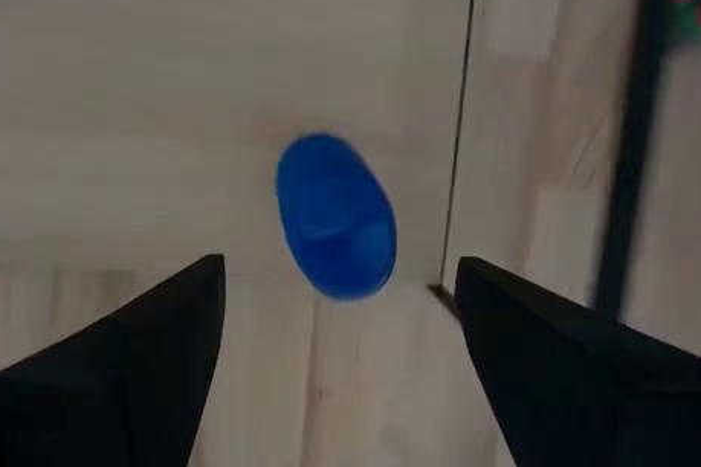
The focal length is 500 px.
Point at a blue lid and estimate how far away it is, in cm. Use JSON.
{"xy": [336, 215], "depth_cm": 17.6}
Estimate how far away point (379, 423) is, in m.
0.341
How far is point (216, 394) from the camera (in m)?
0.330
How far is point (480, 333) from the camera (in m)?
0.096
